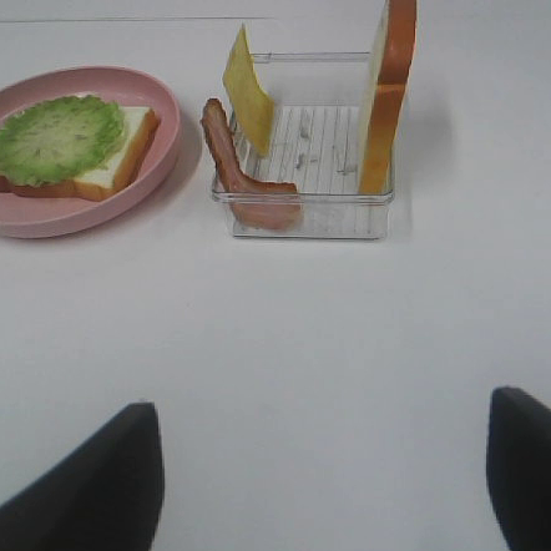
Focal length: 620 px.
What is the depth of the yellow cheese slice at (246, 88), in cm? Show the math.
Actual span ≈ 8.7 cm
Endpoints: (232, 50), (269, 147)
Span in the image = √((269 − 232)² + (147 − 50)²) = 104 px
Distance = focal length × actual span / span in the image = 620 × 8.7 / 104 = 51.9 cm
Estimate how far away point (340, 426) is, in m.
0.38
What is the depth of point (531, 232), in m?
0.47
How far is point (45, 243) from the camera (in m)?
0.49
